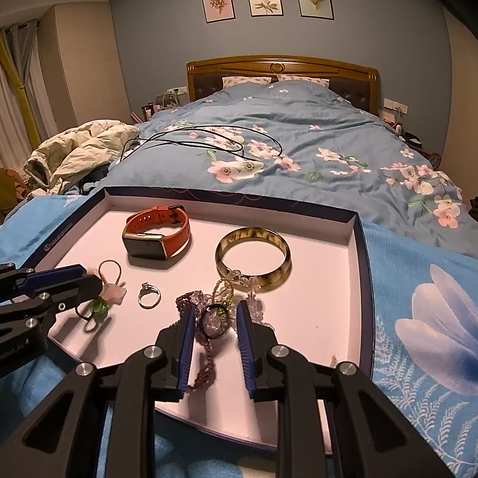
(1) Do you know how wide the orange watch is? Report lengths in cm.
Solution: My estimate is 6.2 cm.
(2) Which one is closer to the lens, the orange watch or the tray, in this image?
Solution: The nearer one is the tray.
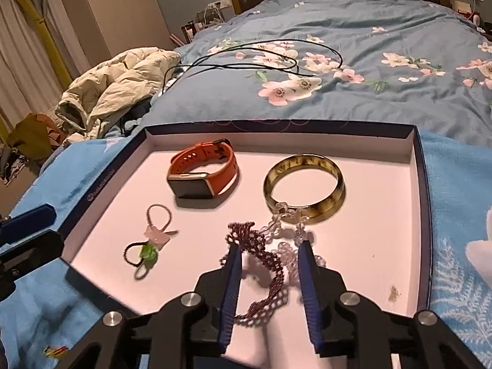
(3) Do you know how wide the orange-strapped watch is? Report lengths in cm.
Solution: My estimate is 6.2 cm.
(4) Which one is closer to the lens, the orange-strapped watch or the floral duvet at <413, 63>, in this image?
Solution: The nearer one is the orange-strapped watch.
